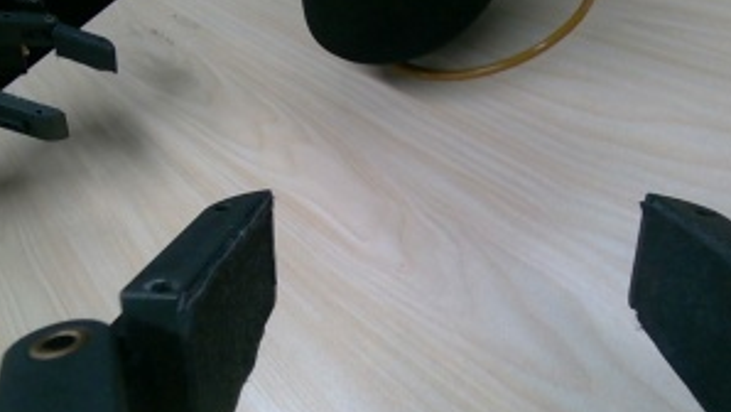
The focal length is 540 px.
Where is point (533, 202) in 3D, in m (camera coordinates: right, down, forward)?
(0.082, -0.002, 0.254)

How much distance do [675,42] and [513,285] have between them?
0.162 m

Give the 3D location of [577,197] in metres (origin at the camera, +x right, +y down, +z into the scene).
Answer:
(0.101, -0.004, 0.247)

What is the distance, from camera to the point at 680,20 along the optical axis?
276 millimetres

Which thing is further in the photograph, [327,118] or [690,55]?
[327,118]

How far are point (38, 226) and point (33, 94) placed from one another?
0.189 m

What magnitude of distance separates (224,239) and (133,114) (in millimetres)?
392

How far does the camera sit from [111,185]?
15.39 inches

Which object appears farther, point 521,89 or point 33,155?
point 33,155

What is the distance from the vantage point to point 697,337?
79mm

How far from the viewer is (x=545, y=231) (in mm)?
244

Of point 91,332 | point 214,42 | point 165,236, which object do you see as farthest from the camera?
point 214,42

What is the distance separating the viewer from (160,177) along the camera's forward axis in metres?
0.373

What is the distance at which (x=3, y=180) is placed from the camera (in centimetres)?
45.2

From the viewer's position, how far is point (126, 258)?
343 millimetres

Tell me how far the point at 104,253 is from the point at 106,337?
12.51 inches

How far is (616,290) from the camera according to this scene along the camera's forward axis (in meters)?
0.218
